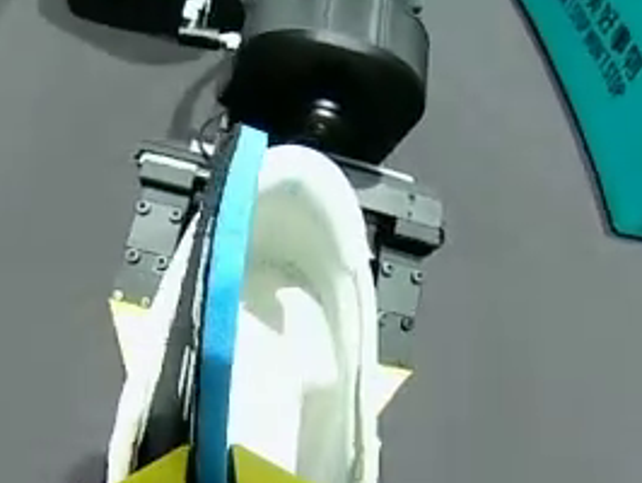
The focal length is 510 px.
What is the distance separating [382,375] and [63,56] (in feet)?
0.957

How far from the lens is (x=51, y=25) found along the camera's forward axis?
32.2 centimetres

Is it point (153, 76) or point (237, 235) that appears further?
point (153, 76)

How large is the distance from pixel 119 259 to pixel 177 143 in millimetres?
81

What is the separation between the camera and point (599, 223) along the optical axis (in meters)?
0.332

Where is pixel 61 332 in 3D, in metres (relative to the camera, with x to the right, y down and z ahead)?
(-0.124, 0.044, 0.222)

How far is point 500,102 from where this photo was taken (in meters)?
0.366

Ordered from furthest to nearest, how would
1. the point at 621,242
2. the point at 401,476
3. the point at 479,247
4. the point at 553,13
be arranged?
the point at 553,13
the point at 621,242
the point at 479,247
the point at 401,476

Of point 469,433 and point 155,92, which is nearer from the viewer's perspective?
point 469,433

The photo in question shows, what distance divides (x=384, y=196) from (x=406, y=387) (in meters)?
0.099

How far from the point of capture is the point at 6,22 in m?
0.318

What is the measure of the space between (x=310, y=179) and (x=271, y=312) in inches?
1.90

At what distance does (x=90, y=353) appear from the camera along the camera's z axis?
0.725 feet

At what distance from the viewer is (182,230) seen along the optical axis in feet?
0.659

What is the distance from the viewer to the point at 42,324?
8.72 inches

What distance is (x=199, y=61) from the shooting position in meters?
0.324

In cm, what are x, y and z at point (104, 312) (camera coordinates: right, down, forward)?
(-10.4, 3.5, 23.2)

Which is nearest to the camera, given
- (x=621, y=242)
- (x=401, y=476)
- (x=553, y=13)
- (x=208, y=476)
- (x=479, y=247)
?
(x=208, y=476)

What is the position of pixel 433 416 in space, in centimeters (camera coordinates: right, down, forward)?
(5.9, 8.6, 24.3)

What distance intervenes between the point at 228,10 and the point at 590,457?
385mm

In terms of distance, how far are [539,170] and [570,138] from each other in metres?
0.059

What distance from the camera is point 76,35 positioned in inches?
12.59

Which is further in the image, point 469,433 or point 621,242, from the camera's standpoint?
point 621,242
